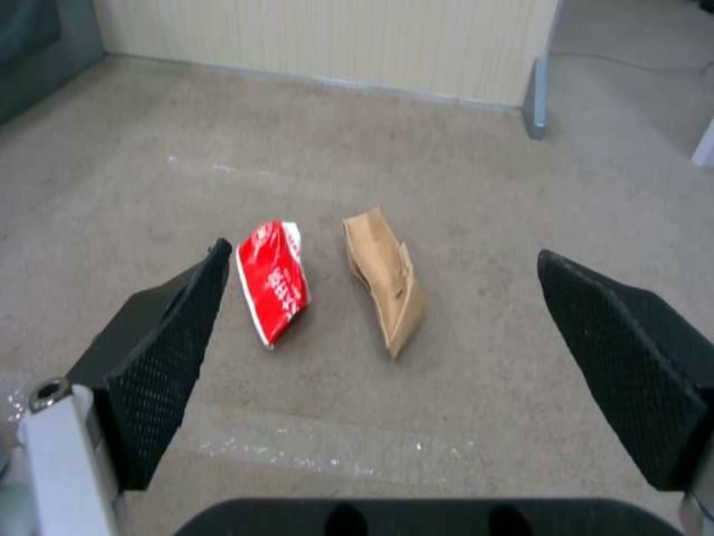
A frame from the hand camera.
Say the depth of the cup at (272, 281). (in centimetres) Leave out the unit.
50.4
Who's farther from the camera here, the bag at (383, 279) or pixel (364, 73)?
pixel (364, 73)
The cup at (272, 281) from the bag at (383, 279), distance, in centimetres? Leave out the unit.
15.5
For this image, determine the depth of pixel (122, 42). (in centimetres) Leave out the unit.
104.1
